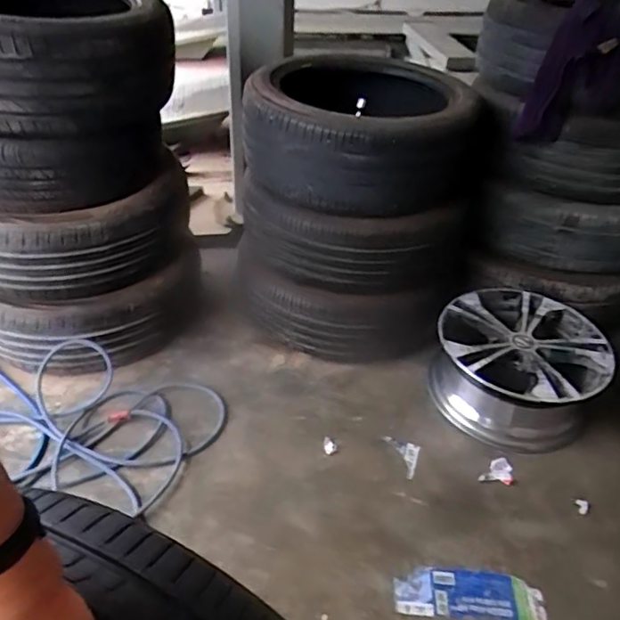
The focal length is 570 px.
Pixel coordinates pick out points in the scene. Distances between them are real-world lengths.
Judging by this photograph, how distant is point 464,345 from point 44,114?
1.071 metres

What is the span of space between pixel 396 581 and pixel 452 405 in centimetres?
47.5

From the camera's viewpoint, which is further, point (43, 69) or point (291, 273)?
point (291, 273)

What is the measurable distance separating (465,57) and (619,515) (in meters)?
2.116

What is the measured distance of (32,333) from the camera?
4.510ft

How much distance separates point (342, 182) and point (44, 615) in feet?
3.522

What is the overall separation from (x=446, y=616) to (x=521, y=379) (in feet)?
1.849

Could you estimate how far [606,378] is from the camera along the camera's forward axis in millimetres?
1328

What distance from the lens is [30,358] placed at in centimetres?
143.1

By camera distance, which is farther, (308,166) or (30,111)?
(308,166)

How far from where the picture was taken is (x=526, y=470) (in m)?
1.327

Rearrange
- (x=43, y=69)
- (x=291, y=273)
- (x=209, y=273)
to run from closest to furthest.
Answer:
(x=43, y=69) → (x=291, y=273) → (x=209, y=273)

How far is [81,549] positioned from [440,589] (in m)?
0.830

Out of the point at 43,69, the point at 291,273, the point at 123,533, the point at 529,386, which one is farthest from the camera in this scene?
the point at 291,273

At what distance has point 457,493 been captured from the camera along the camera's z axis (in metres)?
1.276

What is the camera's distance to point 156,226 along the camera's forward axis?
136.1cm

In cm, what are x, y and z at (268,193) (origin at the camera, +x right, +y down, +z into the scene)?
(-10.4, -29.2, 142.3)

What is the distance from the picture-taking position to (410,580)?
1115 mm

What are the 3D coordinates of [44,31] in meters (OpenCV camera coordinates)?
(-0.512, -0.538, 1.095)

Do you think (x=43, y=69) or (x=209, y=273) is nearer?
(x=43, y=69)

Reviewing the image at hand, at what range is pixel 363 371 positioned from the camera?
4.893 feet

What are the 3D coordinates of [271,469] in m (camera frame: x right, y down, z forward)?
(-0.088, 0.365, 1.292)

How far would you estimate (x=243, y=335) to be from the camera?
1651 mm
